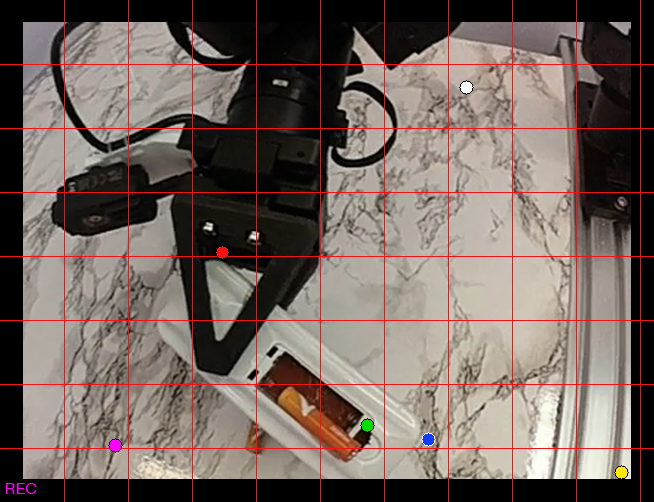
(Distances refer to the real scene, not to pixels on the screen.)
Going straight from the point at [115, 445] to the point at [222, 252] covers 0.180 m.
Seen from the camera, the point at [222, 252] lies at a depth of 0.236 m.
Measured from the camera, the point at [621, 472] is 0.267 m away.
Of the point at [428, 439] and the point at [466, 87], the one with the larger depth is the point at [466, 87].
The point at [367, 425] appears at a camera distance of 0.212 m.
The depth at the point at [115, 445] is 0.308 m.
